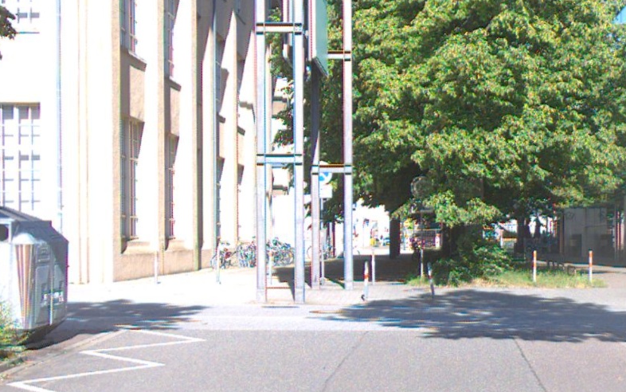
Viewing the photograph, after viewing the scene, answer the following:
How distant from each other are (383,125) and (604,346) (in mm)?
18019

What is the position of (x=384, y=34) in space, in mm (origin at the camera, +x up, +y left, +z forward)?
(3958, -1855, 33315)

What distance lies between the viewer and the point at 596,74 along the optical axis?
34001 millimetres

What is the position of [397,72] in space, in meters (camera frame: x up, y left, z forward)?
(3.52, -2.54, 38.30)

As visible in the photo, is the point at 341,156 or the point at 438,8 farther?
the point at 341,156

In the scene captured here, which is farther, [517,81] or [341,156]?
[341,156]

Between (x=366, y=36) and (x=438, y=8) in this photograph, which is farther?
(x=366, y=36)

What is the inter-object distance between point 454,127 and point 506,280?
491 cm

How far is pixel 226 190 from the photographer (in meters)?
61.0

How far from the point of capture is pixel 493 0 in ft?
102

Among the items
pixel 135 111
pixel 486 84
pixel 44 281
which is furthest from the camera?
pixel 135 111

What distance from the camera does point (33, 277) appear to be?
1566 centimetres

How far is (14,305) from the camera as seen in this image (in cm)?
1523

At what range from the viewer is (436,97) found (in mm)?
32391

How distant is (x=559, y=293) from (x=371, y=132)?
8012mm

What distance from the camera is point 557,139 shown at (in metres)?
33.8

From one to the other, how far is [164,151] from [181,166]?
16.8 ft

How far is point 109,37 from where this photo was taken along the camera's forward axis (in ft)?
119

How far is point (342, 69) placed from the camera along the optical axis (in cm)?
3526

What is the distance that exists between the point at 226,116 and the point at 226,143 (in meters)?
1.16

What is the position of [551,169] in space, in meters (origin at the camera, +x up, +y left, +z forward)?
(0.75, -6.83, 36.44)

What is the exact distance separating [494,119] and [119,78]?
11032mm

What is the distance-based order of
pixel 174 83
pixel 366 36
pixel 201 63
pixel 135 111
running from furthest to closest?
pixel 201 63, pixel 174 83, pixel 135 111, pixel 366 36
